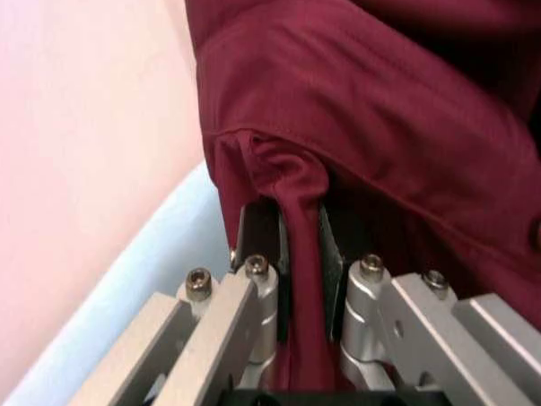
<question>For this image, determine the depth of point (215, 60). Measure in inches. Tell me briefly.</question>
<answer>It's 5.4 inches away.</answer>
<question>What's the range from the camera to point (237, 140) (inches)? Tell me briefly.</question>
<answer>About 5.2 inches from the camera.</answer>
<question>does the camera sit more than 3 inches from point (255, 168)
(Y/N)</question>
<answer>Y.</answer>
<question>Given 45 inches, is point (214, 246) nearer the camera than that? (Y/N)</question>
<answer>Y.</answer>
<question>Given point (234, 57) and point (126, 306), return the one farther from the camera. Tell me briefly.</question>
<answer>Probably point (126, 306).</answer>
